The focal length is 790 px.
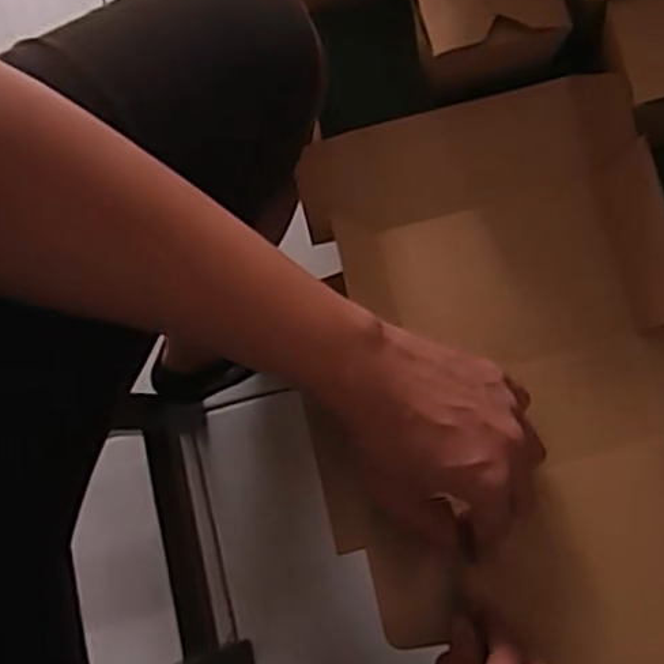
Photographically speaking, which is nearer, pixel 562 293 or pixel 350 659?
pixel 562 293

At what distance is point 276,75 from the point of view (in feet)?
1.801

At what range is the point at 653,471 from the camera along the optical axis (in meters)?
0.525

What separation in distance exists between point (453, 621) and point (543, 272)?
24.8cm

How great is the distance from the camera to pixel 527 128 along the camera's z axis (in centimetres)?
55.3

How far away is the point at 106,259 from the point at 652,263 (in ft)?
1.188

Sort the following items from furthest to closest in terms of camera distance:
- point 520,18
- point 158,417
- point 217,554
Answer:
point 217,554
point 158,417
point 520,18

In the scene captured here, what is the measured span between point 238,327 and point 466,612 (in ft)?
0.786

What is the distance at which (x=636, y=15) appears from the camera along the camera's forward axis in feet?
1.693

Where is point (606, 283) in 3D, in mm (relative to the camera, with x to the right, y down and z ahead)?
(197, -35, 548)

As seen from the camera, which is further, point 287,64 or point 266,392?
point 266,392

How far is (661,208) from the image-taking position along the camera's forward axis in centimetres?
53.1

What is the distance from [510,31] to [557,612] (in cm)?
39.3

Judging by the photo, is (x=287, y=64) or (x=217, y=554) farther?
(x=217, y=554)

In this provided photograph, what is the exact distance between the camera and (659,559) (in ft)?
1.689

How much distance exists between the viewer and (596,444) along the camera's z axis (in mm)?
535

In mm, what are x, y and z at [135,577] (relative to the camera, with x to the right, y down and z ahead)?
(-230, 292, 990)

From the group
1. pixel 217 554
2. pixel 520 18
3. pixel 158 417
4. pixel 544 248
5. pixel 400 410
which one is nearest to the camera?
pixel 400 410

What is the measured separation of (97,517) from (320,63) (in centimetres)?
66.8

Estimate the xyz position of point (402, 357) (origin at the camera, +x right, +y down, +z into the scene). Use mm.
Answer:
(40, 14, 444)

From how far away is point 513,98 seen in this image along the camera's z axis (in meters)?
0.553

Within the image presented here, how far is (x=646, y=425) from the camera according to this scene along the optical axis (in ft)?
1.738

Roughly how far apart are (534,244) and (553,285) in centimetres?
3.3
